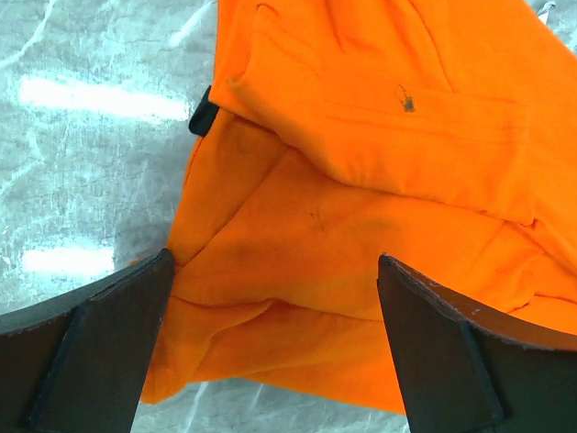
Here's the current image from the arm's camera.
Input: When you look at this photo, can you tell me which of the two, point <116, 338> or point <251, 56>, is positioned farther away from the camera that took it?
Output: point <251, 56>
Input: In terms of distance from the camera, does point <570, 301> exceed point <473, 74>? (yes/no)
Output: yes
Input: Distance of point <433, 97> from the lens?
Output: approximately 18.3 centimetres
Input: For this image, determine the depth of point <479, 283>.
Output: approximately 21.5 centimetres
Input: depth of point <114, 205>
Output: approximately 15.7 centimetres
